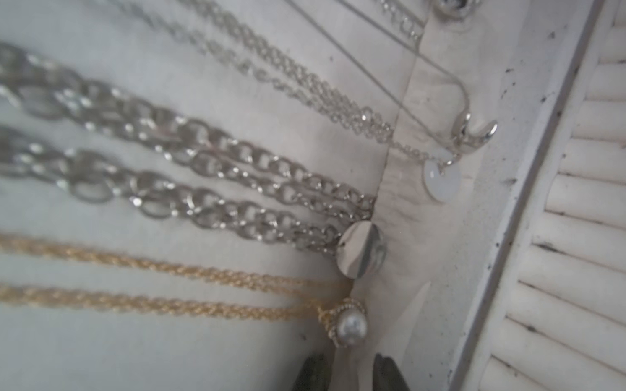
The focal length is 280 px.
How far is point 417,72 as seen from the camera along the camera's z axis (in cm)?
9.1

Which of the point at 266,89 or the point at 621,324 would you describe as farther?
the point at 621,324

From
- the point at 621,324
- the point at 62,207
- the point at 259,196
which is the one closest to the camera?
the point at 62,207

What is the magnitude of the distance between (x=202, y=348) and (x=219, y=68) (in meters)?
0.070

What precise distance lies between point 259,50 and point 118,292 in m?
0.059

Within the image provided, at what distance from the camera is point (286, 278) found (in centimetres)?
9.0

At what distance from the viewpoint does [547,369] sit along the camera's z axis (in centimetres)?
12.8

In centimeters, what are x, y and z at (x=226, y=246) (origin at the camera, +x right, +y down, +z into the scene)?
(-2.2, 1.3, 7.7)

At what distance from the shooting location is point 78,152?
56 millimetres

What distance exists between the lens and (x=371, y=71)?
84mm

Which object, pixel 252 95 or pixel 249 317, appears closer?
pixel 252 95

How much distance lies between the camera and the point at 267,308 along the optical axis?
0.090 m

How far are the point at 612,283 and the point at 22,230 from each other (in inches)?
8.17

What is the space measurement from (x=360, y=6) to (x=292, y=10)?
22 millimetres

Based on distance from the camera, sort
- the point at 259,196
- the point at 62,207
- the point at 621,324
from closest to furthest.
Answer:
the point at 62,207
the point at 259,196
the point at 621,324

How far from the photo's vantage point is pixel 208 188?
69mm

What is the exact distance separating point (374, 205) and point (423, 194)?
0.017 m

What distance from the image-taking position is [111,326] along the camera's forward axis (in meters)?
0.064

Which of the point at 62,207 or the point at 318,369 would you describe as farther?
the point at 318,369

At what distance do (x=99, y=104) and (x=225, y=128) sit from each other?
22 millimetres

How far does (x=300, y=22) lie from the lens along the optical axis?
0.070 metres

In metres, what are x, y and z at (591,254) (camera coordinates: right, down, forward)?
(0.140, 0.027, 0.128)

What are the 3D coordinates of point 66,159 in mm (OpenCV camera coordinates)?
(-44, -6, 55)
